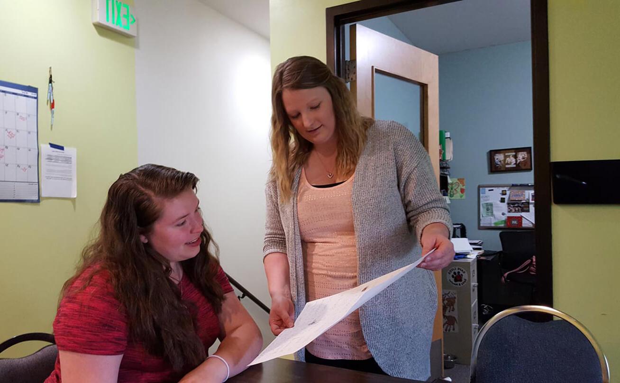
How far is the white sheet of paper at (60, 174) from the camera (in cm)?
238.5
